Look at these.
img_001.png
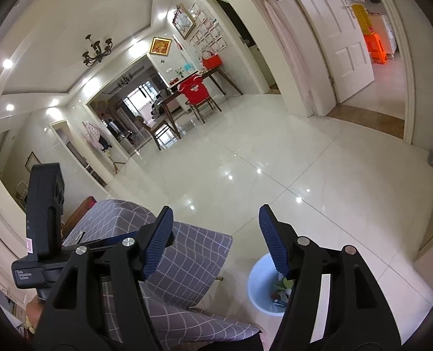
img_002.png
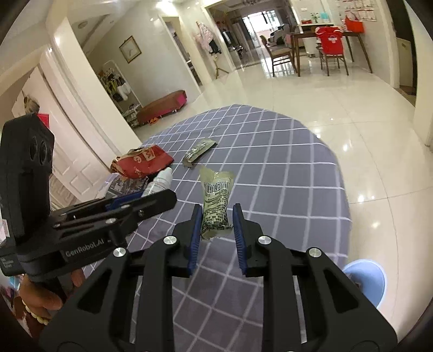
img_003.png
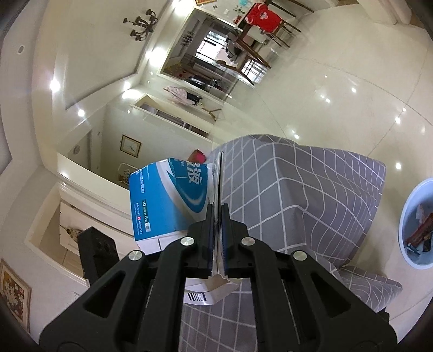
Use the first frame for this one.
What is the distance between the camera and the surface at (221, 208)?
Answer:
It's roughly 1.23m from the lens.
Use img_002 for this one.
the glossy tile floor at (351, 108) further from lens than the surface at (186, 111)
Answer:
nope
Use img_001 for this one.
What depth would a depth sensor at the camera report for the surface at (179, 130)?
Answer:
Approximately 3.38m.
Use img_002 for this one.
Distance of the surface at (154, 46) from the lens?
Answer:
The surface at (154, 46) sits about 2.33m away.
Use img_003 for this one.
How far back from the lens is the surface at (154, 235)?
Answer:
Around 0.11m.
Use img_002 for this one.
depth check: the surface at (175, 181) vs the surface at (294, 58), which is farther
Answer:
The surface at (294, 58) sits farther back.
